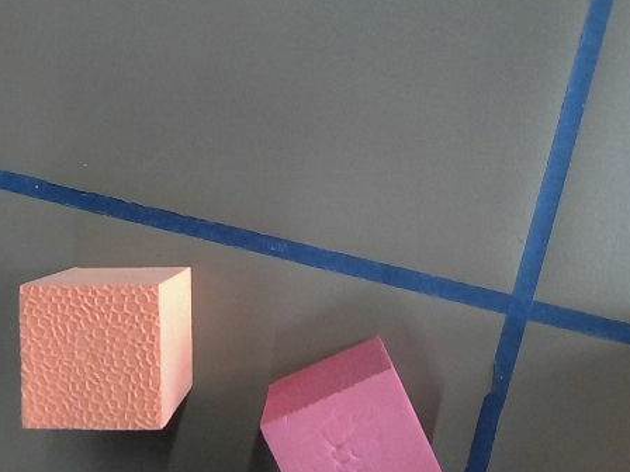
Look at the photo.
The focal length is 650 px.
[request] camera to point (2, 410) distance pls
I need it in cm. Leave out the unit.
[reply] 32.7
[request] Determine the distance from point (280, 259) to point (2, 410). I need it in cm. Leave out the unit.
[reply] 16.4
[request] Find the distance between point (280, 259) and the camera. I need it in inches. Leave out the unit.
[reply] 12.6
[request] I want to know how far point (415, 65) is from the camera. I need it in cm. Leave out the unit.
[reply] 31.2
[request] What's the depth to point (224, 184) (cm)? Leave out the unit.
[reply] 31.7
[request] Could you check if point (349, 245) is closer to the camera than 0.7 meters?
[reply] yes
